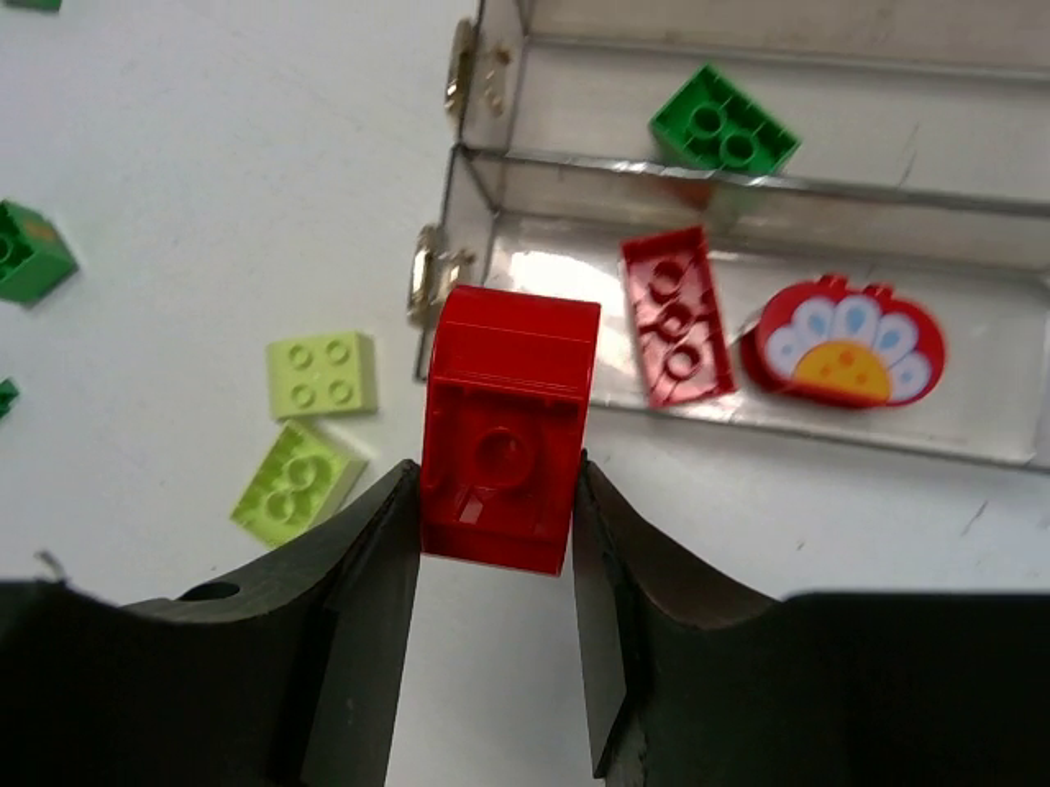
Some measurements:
hey, in this photo is the square green brick at [322, 376] on the left or right side of the dark green lego at [38, 261]?
a. right
b. left
-> a. right
Is the square green brick at [322, 376] over 0.08 meters wide?
a. Yes
b. No
-> b. No
